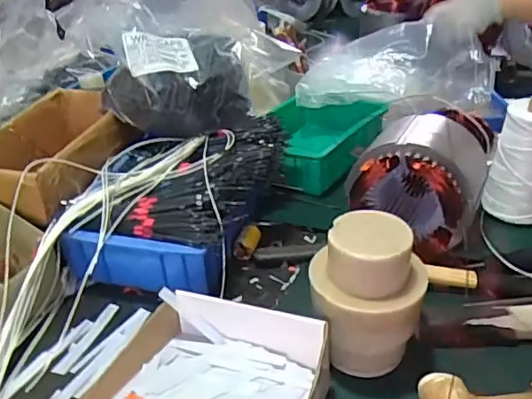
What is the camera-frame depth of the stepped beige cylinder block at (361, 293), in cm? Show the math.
Edges: (368, 210), (368, 377)
Physical size across the view ≈ 16.6 cm
Size in the image = 377 - 210 = 167 px
Focal length ≈ 550 px
Distance = focal length * physical size / size in the image = 550 * 16.6 / 167 = 54.7 cm
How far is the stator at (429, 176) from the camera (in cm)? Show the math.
Edges: (493, 132), (413, 247)
Physical size across the view ≈ 18.1 cm
Size in the image = sqrt((493 - 413)^2 + (247 - 132)^2) = 140 px
Distance = focal length * physical size / size in the image = 550 * 18.1 / 140 = 71.1 cm
